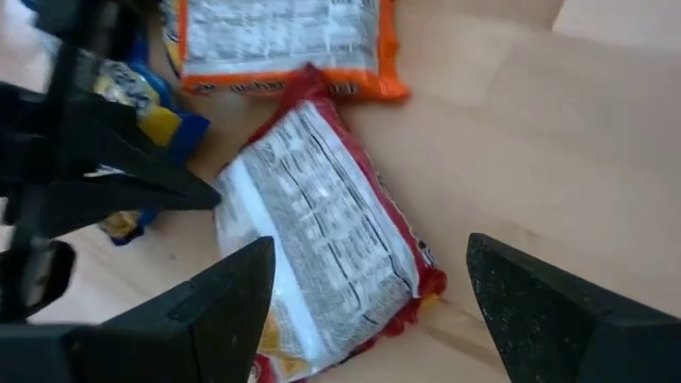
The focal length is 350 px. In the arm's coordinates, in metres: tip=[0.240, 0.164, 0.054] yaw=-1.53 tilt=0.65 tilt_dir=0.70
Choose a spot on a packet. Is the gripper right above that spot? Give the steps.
Packet: at (358, 276)
Spot straight below the gripper: (410, 248)
Offset right in the picture ≈ -0.024 m
Offset up in the picture ≈ -0.013 m
Picture right, in the arm's axes = (cos(yaw), sin(yaw)) = (cos(-1.53), sin(-1.53)) = (0.041, -0.999)
Picture up, in the arm's axes = (-sin(yaw), cos(yaw)) = (0.999, 0.041)
Move = offset right * picture right + offset up * picture up = -0.024 * (0.041, -0.999) + (-0.013) * (0.999, 0.041) = (-0.014, 0.023) m
Target = tip + move = (0.240, 0.164) + (-0.014, 0.023) = (0.226, 0.187) m
Length of the move = sqrt((-0.014)^2 + 0.023^2) = 0.027 m
Lined up (within 0.02 m)? 0.027 >= 0.02, so no
